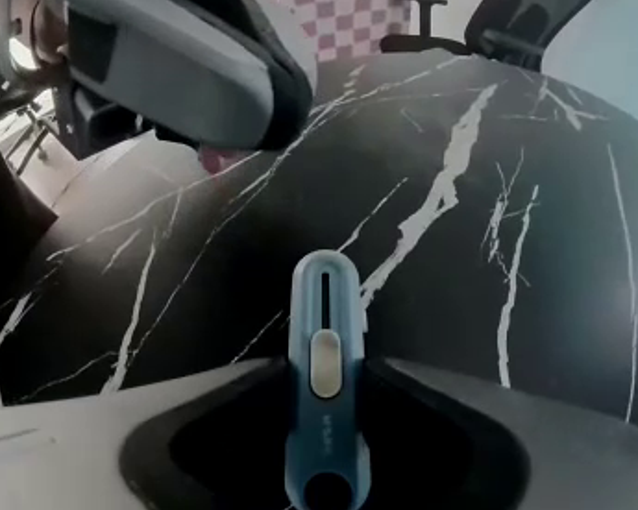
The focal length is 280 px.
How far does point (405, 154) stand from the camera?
0.615 ft

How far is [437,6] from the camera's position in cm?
123.3

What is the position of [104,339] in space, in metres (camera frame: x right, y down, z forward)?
(-0.113, 0.047, 0.128)

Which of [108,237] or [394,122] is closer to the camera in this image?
[108,237]

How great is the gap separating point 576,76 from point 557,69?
102 millimetres

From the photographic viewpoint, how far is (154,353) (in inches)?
4.88

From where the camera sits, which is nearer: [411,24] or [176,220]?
[176,220]

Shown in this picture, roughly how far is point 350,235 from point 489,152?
0.137 metres

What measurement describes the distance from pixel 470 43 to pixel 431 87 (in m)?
1.208

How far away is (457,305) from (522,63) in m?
1.028

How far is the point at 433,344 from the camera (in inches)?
4.74

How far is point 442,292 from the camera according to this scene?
0.436 feet

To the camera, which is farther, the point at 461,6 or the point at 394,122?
the point at 461,6

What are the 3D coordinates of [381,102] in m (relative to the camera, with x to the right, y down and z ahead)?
(0.056, -0.138, 0.226)

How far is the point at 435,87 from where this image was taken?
24.0 cm

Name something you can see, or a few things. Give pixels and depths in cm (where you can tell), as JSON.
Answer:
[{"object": "black table", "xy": [555, 239], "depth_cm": 14.3}, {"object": "blue knife", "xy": [326, 392]}]

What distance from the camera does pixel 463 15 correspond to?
115.2 cm

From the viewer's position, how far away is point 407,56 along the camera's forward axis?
0.936ft
